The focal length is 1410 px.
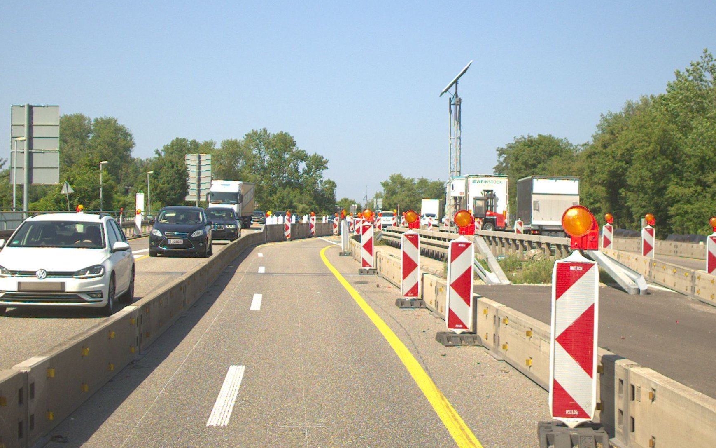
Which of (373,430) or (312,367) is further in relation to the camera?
(312,367)

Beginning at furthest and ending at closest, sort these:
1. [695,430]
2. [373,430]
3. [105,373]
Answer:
1. [105,373]
2. [373,430]
3. [695,430]

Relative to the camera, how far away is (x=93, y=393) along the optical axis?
10618mm

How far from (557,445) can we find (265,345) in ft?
23.2

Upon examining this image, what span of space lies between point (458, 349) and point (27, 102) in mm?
57379

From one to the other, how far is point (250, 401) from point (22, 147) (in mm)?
60643

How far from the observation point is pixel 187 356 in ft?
47.7

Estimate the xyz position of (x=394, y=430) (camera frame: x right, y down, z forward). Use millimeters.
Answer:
(253, 1427, 9827)

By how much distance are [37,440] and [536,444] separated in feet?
10.5

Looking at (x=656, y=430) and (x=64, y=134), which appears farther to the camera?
(x=64, y=134)

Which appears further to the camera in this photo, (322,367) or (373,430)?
(322,367)

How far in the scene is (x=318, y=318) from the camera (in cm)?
1983

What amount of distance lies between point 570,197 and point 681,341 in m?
50.1

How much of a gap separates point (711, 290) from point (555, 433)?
17598mm

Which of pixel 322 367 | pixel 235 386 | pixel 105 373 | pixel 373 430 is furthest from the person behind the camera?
pixel 322 367

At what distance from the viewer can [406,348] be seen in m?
15.7

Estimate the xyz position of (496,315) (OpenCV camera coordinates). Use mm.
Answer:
(1573, 1027, 16005)

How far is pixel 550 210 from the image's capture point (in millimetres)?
66517

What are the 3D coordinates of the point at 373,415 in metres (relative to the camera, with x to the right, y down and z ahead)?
(0.11, 1.42, 10.50)

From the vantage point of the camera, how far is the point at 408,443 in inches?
363

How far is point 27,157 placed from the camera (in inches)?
2745

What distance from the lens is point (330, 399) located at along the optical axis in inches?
446

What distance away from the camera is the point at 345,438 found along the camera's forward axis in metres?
9.45
